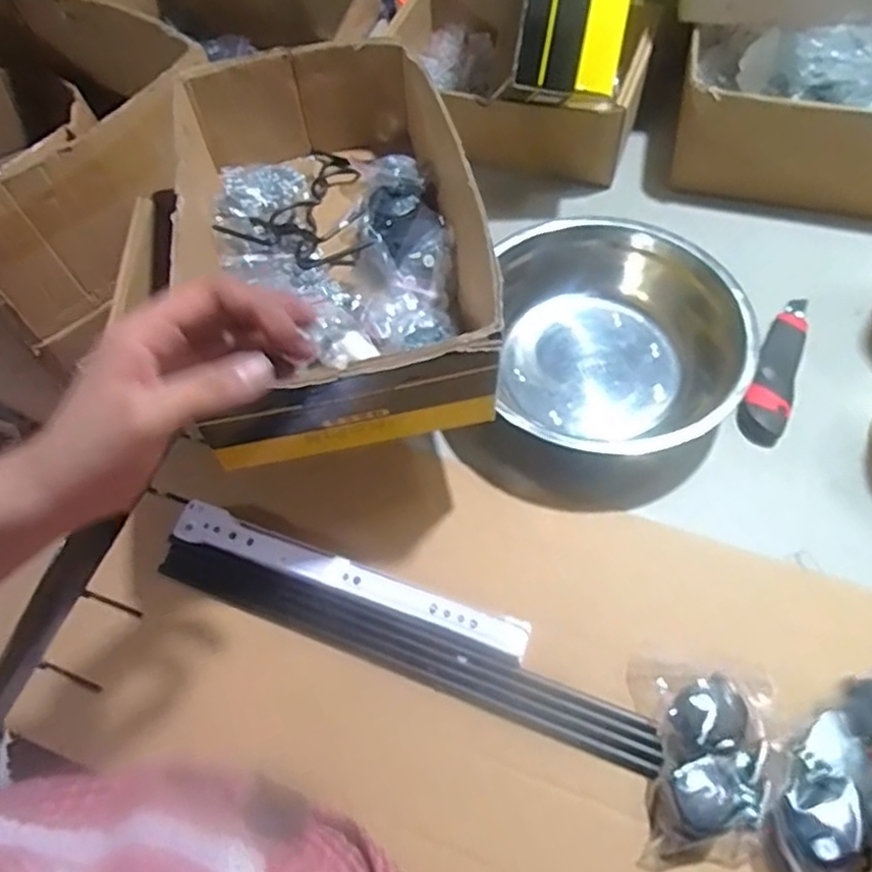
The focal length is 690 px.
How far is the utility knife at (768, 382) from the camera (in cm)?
63.1
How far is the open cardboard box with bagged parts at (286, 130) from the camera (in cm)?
56.2
